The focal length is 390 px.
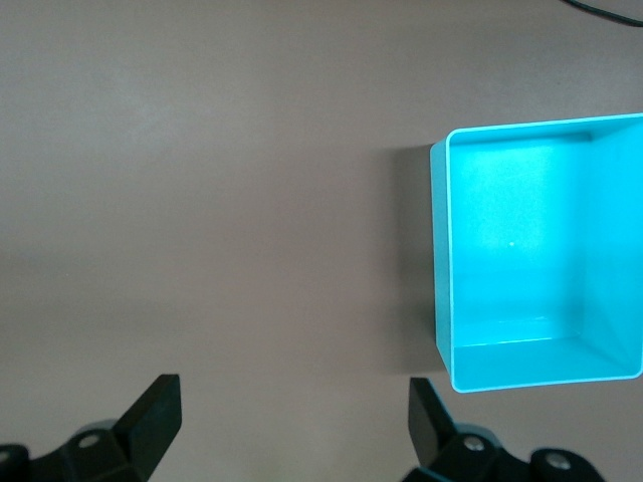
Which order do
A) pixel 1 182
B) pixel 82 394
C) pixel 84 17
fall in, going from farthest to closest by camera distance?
pixel 82 394, pixel 1 182, pixel 84 17

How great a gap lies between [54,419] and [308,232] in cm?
49.3

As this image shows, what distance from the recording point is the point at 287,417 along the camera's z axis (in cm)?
60.0

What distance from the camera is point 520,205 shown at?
0.541 m

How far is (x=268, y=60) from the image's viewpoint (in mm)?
509

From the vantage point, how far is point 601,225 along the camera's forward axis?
0.519 meters

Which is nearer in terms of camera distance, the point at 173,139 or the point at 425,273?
the point at 173,139

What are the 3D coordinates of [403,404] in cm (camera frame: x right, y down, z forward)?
(12.3, 25.0, 59.8)

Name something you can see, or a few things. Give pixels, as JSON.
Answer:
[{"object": "bin", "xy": [439, 252]}]

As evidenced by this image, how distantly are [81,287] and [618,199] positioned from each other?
0.741 metres

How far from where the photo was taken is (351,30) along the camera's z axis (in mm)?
503

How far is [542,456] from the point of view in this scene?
0.097 m

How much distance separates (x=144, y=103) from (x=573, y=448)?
2.704 feet

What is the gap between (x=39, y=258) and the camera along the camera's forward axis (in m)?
0.553

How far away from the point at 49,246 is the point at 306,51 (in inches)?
17.78

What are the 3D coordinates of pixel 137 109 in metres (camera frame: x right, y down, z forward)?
(-0.251, -0.178, 0.519)

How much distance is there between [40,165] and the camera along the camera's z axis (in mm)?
530

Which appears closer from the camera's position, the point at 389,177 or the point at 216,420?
the point at 389,177
